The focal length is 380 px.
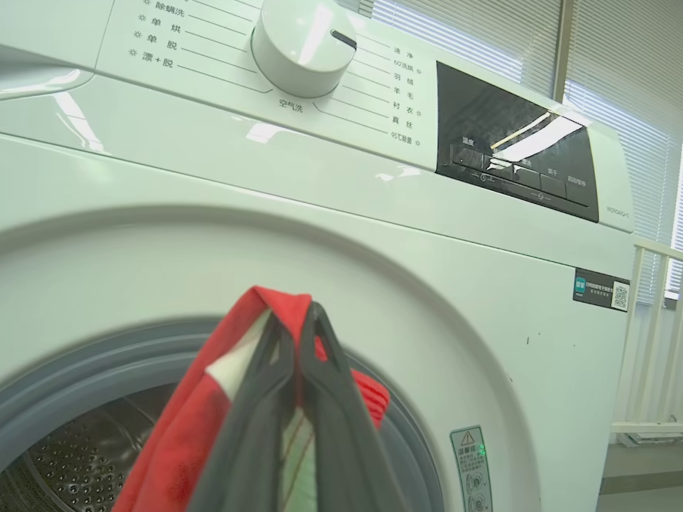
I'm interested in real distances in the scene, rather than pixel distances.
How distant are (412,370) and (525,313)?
0.09 metres

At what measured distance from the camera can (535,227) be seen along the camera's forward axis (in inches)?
10.95

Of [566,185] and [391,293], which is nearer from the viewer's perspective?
[391,293]

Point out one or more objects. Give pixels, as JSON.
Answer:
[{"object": "white washing machine", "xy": [47, 171]}, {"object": "dial", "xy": [303, 40]}]

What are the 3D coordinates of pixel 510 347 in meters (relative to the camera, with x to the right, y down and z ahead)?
(0.107, 0.059, 0.249)

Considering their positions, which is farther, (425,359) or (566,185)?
(566,185)

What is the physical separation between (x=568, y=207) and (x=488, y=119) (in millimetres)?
90

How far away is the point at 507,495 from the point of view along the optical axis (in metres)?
0.27

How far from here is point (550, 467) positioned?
10.29 inches

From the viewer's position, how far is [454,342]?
241 mm

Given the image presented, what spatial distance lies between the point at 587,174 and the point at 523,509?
0.833 ft

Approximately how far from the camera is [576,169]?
30.6cm

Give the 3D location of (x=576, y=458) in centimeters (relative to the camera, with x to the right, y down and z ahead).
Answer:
(16.1, 13.9, 26.9)

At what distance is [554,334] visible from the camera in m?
0.27

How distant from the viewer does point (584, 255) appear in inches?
11.51

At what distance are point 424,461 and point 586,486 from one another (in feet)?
0.43

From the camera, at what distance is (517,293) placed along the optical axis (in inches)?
10.22
